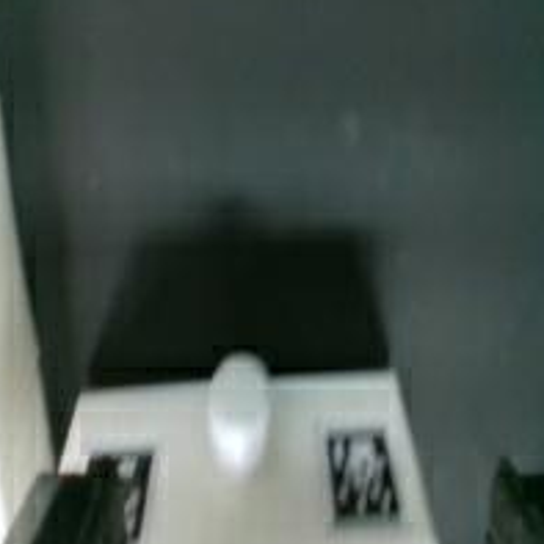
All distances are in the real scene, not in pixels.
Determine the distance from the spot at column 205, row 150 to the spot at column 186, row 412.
Approximately 4.8 centimeters
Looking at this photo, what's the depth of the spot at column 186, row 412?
Approximately 13.9 centimeters
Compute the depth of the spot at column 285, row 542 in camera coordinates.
Approximately 11.7 centimeters
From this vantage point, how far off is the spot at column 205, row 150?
Approximately 12.5 centimeters
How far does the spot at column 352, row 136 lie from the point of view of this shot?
Approximately 12.6 centimeters
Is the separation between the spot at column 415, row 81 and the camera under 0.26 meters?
Yes
